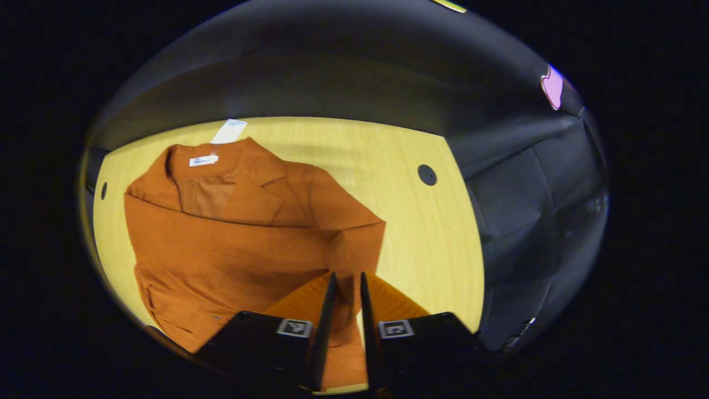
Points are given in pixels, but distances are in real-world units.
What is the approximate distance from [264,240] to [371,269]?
15.4cm

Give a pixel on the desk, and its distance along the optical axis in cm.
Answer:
(421, 232), 28.4 cm

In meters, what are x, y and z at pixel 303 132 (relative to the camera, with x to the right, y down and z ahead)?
(-0.087, -0.137, 0.278)

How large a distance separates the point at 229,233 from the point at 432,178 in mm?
369

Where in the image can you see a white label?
(203, 160)

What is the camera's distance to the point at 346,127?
1.004 feet

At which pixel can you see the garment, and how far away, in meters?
(243, 238), 0.195 meters

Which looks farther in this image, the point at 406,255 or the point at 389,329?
the point at 406,255

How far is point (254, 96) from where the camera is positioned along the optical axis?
0.660 feet

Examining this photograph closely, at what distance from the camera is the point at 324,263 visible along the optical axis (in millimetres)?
207

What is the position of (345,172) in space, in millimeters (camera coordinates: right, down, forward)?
(-11, -53, 279)

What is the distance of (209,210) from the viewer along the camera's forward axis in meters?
0.204

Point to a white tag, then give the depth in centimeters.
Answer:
(228, 131), 24.0 centimeters

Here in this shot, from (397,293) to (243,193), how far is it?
9.68 inches

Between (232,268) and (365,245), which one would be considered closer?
(232,268)

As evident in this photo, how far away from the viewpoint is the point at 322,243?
0.218 metres

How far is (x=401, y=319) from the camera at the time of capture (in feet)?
0.232

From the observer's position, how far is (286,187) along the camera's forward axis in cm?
24.8

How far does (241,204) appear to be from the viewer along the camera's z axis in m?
0.223

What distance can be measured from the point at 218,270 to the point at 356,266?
0.635 ft

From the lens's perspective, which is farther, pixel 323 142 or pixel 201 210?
pixel 323 142
